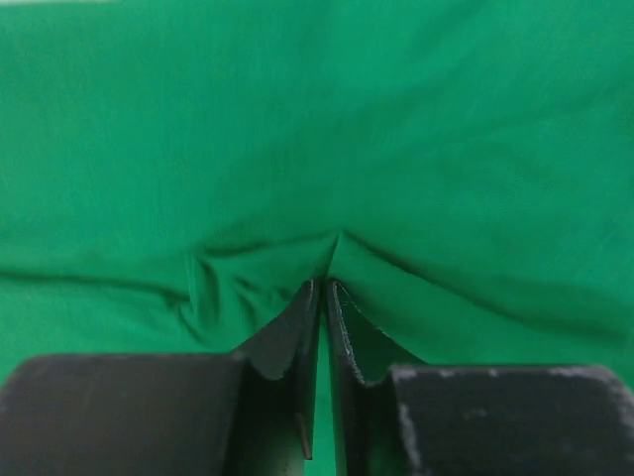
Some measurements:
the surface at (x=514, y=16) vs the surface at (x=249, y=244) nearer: The surface at (x=514, y=16)
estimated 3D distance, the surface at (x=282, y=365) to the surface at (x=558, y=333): 124 mm
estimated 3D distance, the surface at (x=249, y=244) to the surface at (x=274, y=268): 13 mm
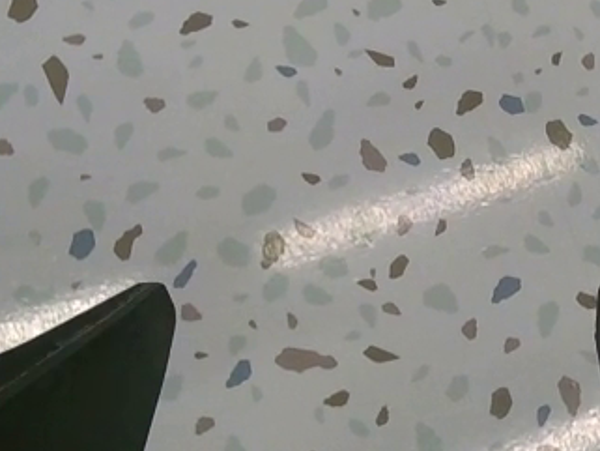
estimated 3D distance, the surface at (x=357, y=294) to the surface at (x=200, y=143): 117 mm
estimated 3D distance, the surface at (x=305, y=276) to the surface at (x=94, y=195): 117 mm
